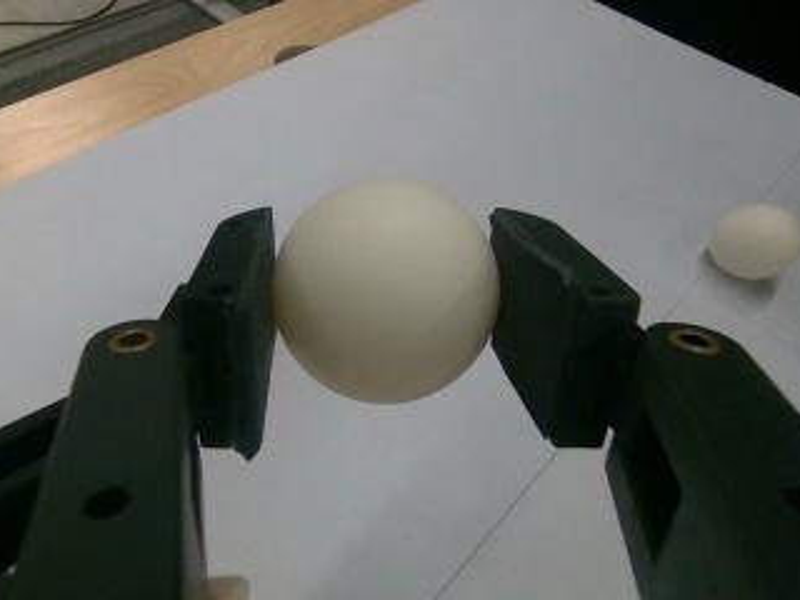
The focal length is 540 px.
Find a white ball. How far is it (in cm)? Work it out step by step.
Pixel: (386, 271)
Endpoints: (386, 181), (386, 401)
Size in pixels = 401 - 181 = 220 px
Real size ≈ 4.3 cm
Depth = focal length * real size / size in pixels = 540 * 4.3 / 220 = 10.6 cm
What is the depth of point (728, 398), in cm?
6.7
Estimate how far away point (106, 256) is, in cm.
27.5
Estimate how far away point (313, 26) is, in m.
0.468
